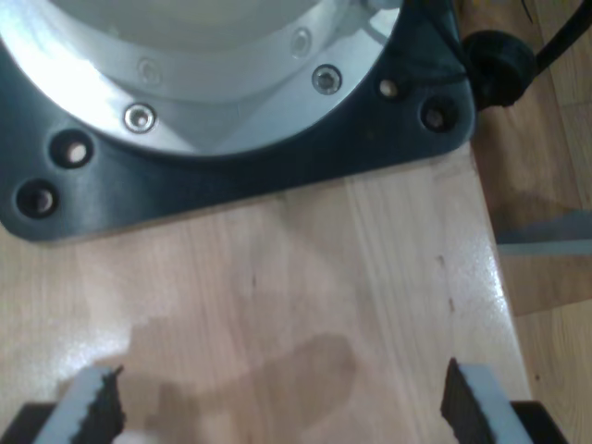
How far away from the viewer does the spot at pixel x=285, y=425 sit?
Answer:
~17 centimeters.
From the camera's point of view, is the spot at pixel x=578, y=350 or the spot at pixel x=415, y=132 farther away?
Answer:
The spot at pixel x=578, y=350.
What distance is the spot at pixel x=309, y=179 from the camera at?
Answer:
~17 centimeters.
Determine whether the spot at pixel x=186, y=278 or the spot at pixel x=282, y=49 is closer to the camera.
Answer:
The spot at pixel x=282, y=49.
Range to the spot at pixel x=443, y=99?
Answer:
~18 centimeters.
